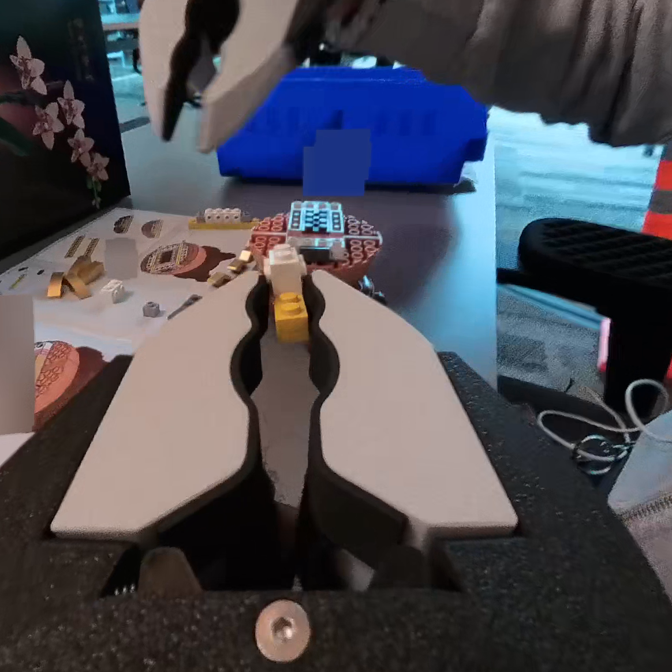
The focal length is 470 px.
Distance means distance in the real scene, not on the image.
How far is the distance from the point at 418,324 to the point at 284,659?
0.267m

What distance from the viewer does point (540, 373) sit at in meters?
1.385

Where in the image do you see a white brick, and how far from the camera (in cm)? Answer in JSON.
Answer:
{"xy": [284, 264], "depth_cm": 12.1}

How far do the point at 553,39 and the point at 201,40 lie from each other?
0.745 feet

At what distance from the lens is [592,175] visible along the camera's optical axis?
2.945 m

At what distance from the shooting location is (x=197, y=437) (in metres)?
0.076

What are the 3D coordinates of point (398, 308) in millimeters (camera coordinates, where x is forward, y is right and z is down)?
(322, 39, -21)

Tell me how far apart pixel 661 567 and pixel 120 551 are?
9.69 inches

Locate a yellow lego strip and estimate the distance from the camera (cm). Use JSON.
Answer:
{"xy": [292, 318], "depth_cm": 11.3}

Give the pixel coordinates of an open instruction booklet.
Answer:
(89, 252)

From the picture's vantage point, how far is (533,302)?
172.9cm

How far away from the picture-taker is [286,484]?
0.200 metres

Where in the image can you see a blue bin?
(354, 138)

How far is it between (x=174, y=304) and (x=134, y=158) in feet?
1.275

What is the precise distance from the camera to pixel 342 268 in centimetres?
25.1

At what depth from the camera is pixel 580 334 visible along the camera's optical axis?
1.564 m

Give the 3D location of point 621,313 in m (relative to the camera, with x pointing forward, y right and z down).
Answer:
(0.437, 0.244, -0.023)

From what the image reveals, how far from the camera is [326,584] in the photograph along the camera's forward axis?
17.0 centimetres

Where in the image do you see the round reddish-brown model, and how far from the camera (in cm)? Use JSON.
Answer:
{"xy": [314, 240], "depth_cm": 25.3}
